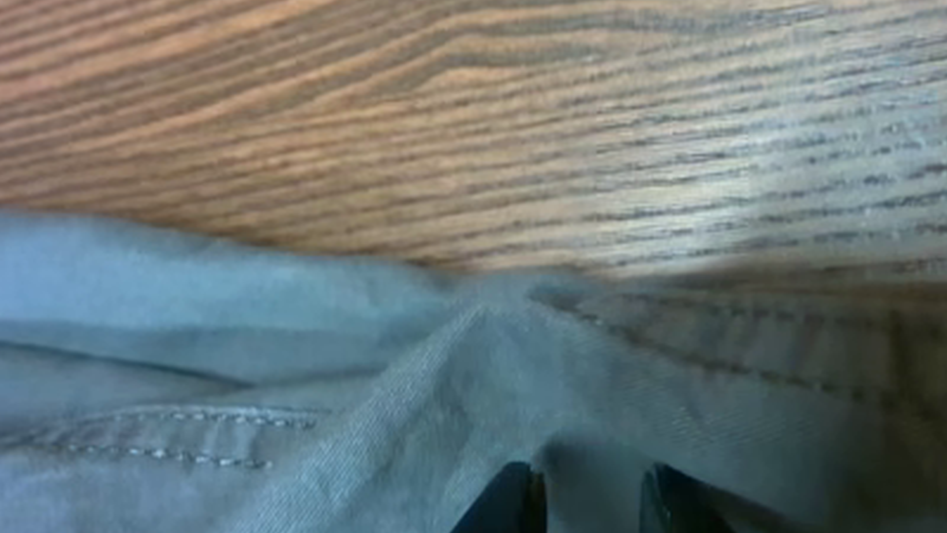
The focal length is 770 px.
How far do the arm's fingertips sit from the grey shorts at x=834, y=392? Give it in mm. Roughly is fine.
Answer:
39 millimeters
